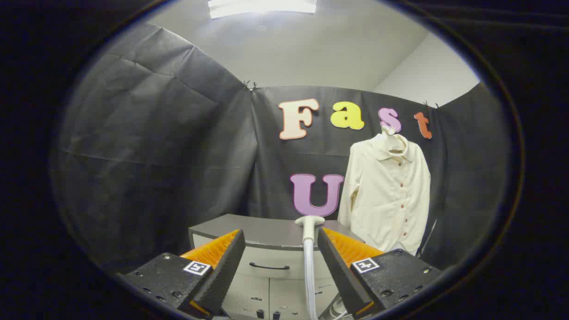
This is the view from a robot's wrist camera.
Prompt: How do pixel (253, 167) and pixel (377, 208) compare, which is closer to the camera?
Response: Pixel (377, 208)

Prompt: How do pixel (232, 105) and pixel (309, 55) compare, which is closer to the camera?
Response: Pixel (232, 105)

Prompt: How do pixel (190, 131) and pixel (296, 59) compare, which is closer to the camera?
Response: Pixel (190, 131)

Prompt: Pixel (388, 81) is how far from pixel (296, 59)? Give it in centimetres.
Response: Roughly 168.7 centimeters

Prompt: For this image, determine the depth of pixel (388, 81). Give it in centimetres.
Response: Roughly 191.3 centimeters

Prompt: How far is pixel (309, 55) to pixel (253, 167)? Give it in centimetres.
Response: Roughly 216.2 centimeters

Prompt: Based on this photo, what's the distance between pixel (232, 105) and pixel (190, 131)? Give it in centimetres.
Response: Roughly 40.2 centimeters

